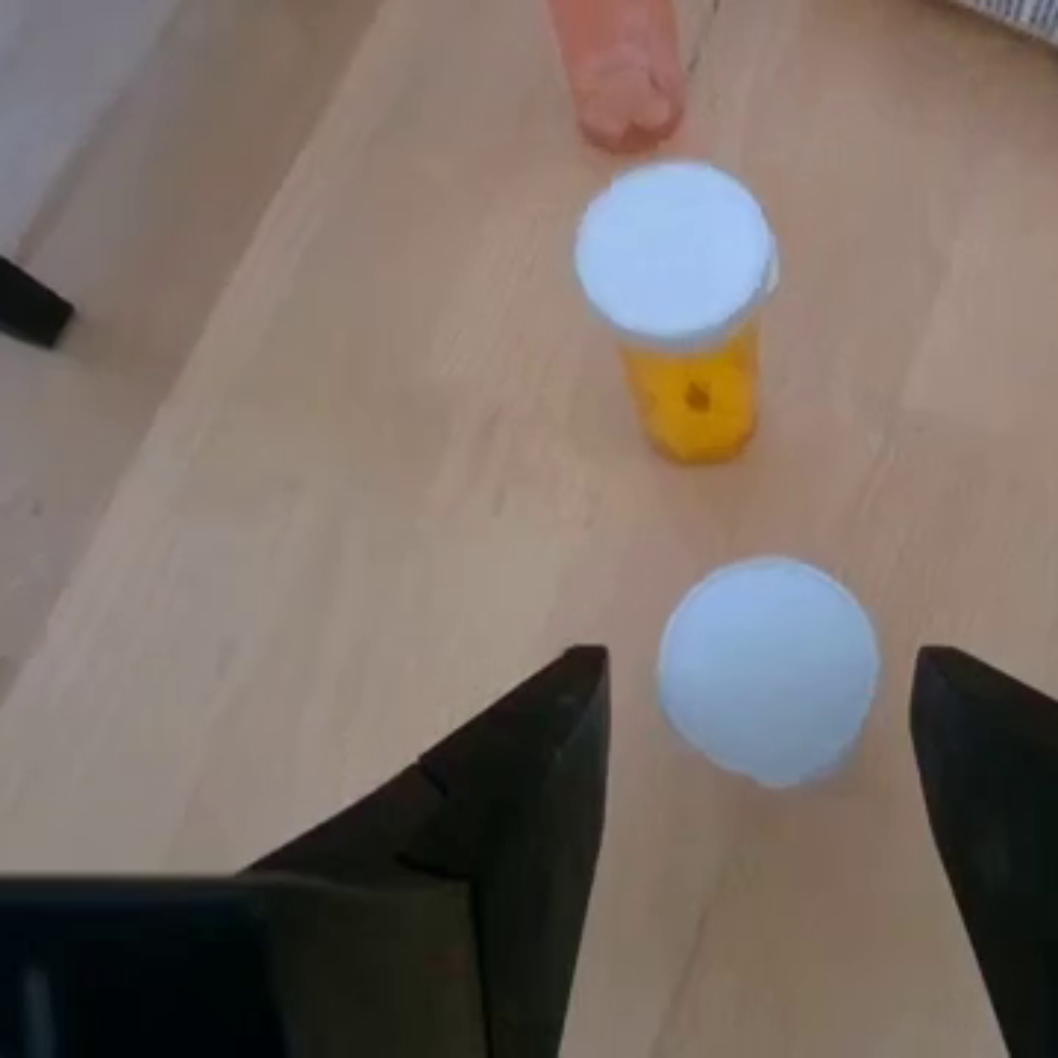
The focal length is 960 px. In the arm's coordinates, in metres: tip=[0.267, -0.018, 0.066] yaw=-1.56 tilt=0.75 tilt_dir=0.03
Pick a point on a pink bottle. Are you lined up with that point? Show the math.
Pink bottle: at (642, 60)
Going straight down, the gripper lands at: (753, 705)
Offset right in the image ~ -0.015 m
Offset up in the image ~ 0.123 m
Image right, in the arm's axes = (cos(yaw), sin(yaw)) = (cos(-1.56), sin(-1.56)) = (0.011, -1.000)
Image up, in the arm's axes = (-sin(yaw), cos(yaw)) = (1.000, 0.011)
Move = offset right * image right + offset up * image up = -0.015 * (0.011, -1.000) + 0.123 * (1.000, 0.011) = (0.123, 0.016) m
Goal = tip + move = (0.267, -0.018) + (0.123, 0.016) = (0.390, -0.002) m
Distance to move = sqrt(0.123**2 + 0.016**2) = 0.124 m
Lined up (within 0.02 m)? 0.124 >= 0.02, so no
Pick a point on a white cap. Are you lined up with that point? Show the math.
White cap: at (674, 248)
Going straight down, the gripper lands at: (753, 705)
Offset right in the image ~ -0.008 m
Offset up in the image ~ 0.057 m
Image right, in the arm's axes = (cos(yaw), sin(yaw)) = (cos(-1.56), sin(-1.56)) = (0.011, -1.000)
Image up, in the arm's axes = (-sin(yaw), cos(yaw)) = (1.000, 0.011)
Move = offset right * image right + offset up * image up = -0.008 * (0.011, -1.000) + 0.057 * (1.000, 0.011) = (0.057, 0.009) m
Goal = tip + move = (0.267, -0.018) + (0.057, 0.009) = (0.324, -0.009) m
Distance to move = sqrt(0.057**2 + 0.009**2) = 0.058 m
Lined up (within 0.02 m)? 0.058 >= 0.02, so no
